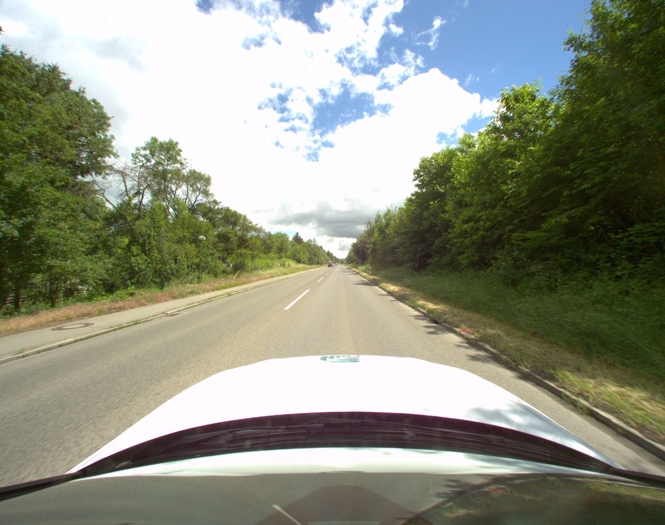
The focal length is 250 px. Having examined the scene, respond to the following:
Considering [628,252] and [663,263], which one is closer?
[663,263]

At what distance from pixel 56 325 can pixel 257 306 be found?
18.0 ft

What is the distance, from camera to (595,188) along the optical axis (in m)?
6.16

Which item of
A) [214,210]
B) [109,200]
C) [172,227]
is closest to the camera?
[109,200]

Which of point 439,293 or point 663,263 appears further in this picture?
point 439,293

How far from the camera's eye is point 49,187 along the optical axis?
8634 mm

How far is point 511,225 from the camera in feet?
31.2

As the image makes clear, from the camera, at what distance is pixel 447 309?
23.1 feet

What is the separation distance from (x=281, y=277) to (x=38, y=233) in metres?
23.2

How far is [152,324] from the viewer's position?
7087 millimetres

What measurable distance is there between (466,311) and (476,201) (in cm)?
617

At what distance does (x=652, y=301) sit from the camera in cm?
507

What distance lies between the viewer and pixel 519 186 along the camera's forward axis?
794 cm

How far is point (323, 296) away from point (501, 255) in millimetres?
7532

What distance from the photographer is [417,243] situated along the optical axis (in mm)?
21886

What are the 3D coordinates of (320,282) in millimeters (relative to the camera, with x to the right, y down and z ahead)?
(-1337, 1687, 20007)

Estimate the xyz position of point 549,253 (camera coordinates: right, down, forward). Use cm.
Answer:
(747, -27, 875)

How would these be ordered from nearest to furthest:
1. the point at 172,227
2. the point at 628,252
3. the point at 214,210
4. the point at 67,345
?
the point at 67,345, the point at 628,252, the point at 172,227, the point at 214,210

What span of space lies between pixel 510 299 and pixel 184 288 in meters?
14.6

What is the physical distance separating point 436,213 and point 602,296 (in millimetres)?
11583

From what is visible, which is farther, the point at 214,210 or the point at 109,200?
the point at 214,210

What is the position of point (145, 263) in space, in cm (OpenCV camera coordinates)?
(-1176, 15, 1527)

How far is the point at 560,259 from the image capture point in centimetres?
785
